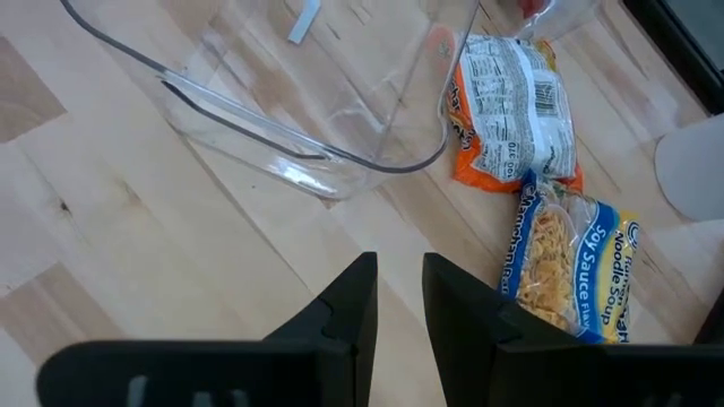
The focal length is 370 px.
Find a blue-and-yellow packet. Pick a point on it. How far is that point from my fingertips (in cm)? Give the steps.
Where the fingertips would meet: at (395, 267), depth: about 10.9 cm
Blue-and-yellow packet: at (574, 243), depth: about 26.0 cm
Forward = object depth - fingertip depth = 26.0 - 10.9 = 15.1 cm
Right of the fingertips: about 14.3 cm
Down from the fingertips: about 0.9 cm
Distance = sqrt(forward^2 + right^2 + down^2) = sqrt(15.1^2 + 14.3^2 + 0.9^2) = 20.8 cm
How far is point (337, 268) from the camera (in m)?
0.249
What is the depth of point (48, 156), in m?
0.214
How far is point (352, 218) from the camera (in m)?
0.259
